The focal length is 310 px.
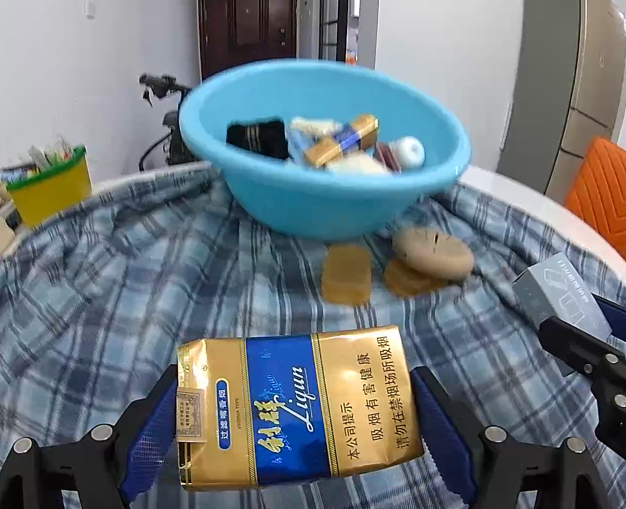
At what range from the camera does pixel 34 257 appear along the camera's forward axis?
0.266m

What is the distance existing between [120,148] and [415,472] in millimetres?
1631

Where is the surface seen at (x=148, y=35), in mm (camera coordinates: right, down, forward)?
(-1012, -1434, 1423)

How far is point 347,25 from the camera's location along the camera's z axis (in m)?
1.978

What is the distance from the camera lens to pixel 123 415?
7.1 centimetres

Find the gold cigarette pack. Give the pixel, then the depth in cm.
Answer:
(293,402), 9.8 cm

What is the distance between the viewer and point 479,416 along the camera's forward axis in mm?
173

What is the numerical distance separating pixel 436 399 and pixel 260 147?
0.291 m

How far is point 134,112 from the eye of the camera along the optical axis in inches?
55.06

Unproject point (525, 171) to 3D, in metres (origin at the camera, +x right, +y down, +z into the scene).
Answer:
(1.281, -0.530, 1.528)

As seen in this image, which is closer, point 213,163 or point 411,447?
point 411,447

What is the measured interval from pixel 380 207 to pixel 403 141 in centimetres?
13.0

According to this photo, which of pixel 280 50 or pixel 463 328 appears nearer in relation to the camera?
pixel 463 328

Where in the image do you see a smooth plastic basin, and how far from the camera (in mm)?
[324,144], 304 mm

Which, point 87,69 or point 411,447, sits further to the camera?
point 87,69

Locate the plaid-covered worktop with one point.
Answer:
(96, 306)

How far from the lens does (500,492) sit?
0.147 ft

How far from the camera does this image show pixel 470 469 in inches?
2.29

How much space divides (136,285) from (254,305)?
0.349 feet

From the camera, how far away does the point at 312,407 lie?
9.8 cm
